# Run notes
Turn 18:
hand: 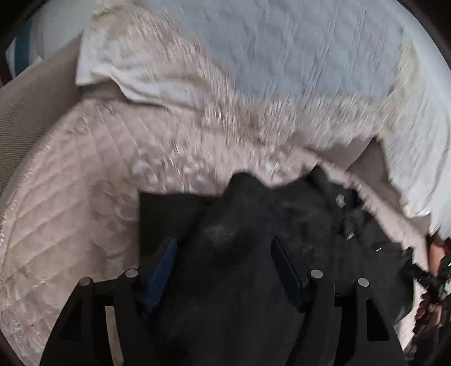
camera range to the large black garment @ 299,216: 211 mm
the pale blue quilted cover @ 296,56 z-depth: 192 mm
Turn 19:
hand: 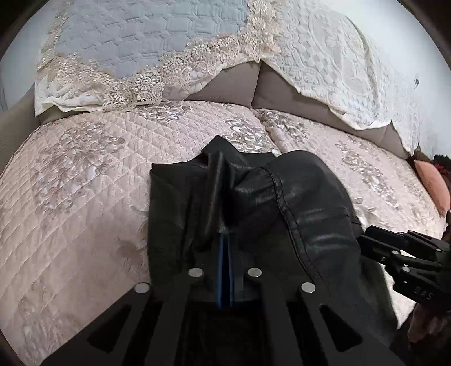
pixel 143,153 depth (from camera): 230 mm
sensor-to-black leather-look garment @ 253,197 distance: 124 mm
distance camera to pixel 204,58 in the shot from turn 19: 321 mm
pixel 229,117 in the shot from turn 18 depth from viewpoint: 261 mm
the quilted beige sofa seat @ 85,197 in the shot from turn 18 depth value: 145 mm
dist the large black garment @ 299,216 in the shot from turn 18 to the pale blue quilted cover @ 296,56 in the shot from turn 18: 249 mm
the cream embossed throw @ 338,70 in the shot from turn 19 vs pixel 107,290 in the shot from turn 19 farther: The cream embossed throw @ 338,70 in the shot from turn 19
